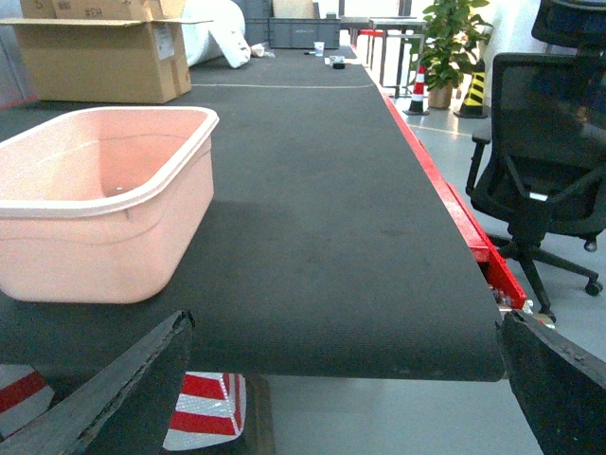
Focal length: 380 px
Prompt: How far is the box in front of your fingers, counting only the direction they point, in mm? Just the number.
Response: 228

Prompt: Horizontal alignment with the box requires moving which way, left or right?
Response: left

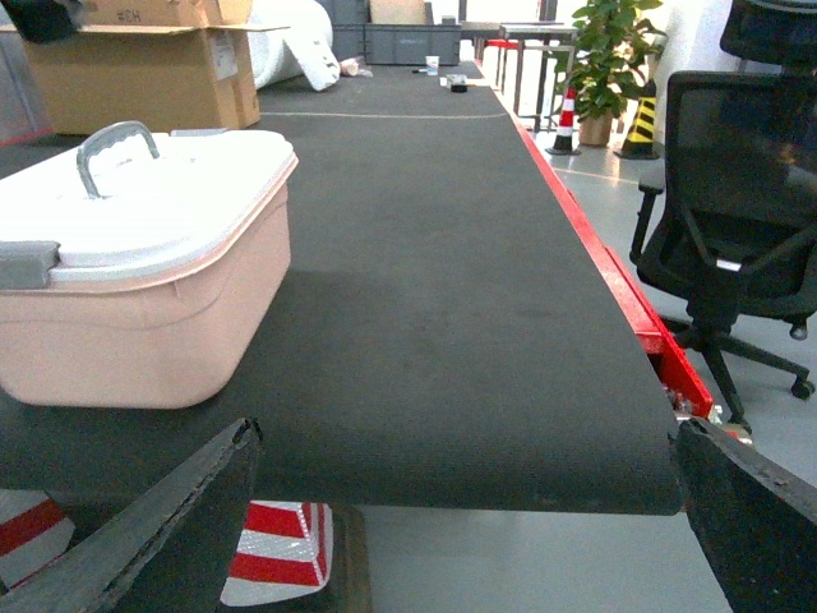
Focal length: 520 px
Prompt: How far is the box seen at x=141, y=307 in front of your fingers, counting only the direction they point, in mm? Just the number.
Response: 231

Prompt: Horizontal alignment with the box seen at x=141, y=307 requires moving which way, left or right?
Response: left

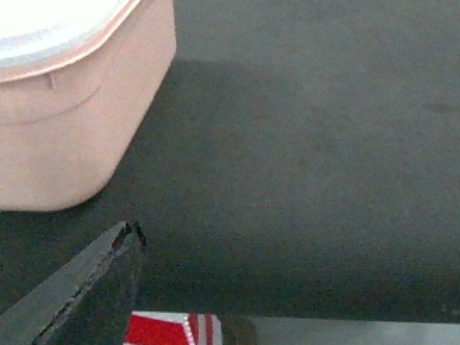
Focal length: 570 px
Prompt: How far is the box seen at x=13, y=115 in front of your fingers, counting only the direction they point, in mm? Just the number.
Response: 235

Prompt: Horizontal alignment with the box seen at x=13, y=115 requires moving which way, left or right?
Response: left

